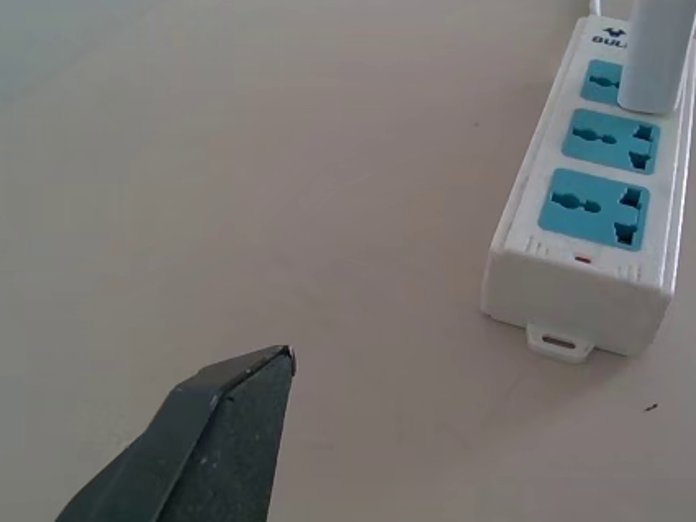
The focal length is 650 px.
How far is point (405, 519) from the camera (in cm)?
18.0
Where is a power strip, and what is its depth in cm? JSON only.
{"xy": [580, 272], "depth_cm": 19.7}
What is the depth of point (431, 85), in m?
0.318
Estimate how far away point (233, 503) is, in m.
0.077
